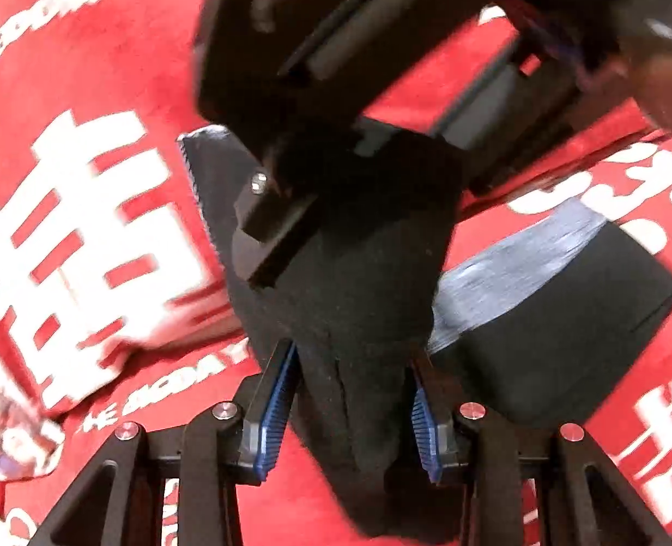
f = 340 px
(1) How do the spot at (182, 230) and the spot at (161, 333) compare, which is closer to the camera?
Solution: spot at (182, 230)
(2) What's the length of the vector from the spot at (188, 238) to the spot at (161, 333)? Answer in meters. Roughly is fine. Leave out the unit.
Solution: 0.13
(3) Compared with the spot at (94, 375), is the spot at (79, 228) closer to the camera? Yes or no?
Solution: yes
